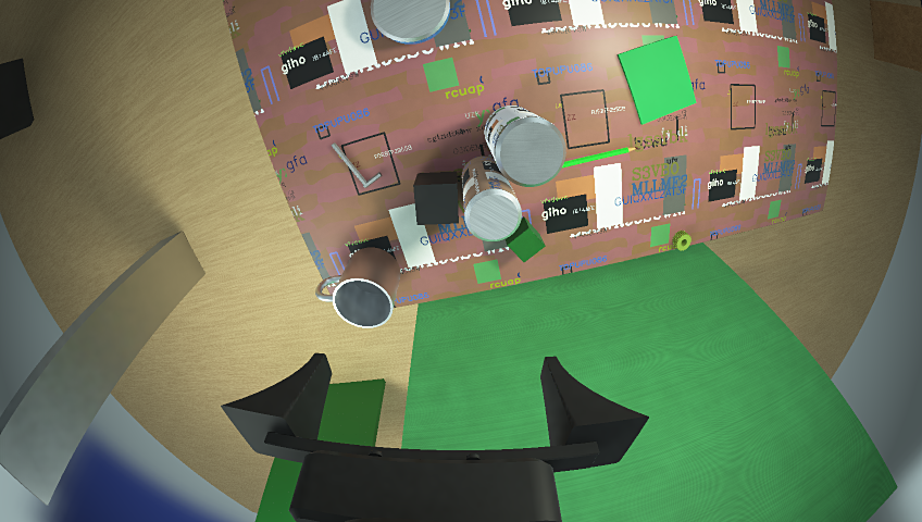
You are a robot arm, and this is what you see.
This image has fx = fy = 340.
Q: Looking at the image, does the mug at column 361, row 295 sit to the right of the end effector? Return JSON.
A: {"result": false}
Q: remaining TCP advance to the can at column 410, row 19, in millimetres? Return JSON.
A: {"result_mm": 273}
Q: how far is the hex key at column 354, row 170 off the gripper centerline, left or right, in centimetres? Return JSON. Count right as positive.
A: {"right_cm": -12.1}
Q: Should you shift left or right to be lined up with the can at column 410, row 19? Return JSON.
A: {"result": "left"}
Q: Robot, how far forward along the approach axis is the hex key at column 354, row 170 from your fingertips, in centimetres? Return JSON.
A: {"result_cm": 30.4}
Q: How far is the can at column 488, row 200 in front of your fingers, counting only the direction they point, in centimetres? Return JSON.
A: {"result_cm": 17.8}
